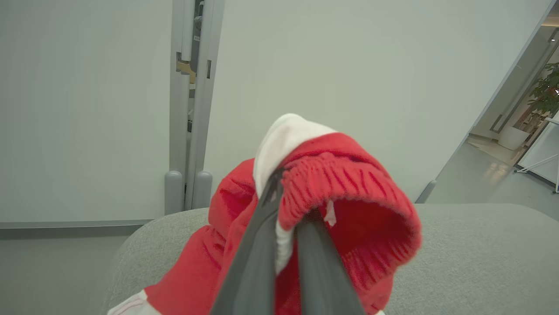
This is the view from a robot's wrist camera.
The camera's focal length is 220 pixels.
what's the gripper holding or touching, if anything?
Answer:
red and white fabric, looks like a garment
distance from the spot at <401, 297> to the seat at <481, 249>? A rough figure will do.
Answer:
22 cm.
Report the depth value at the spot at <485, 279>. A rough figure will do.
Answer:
27 cm.
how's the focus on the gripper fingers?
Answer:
blurry up close
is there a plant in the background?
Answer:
yes, at the right edge
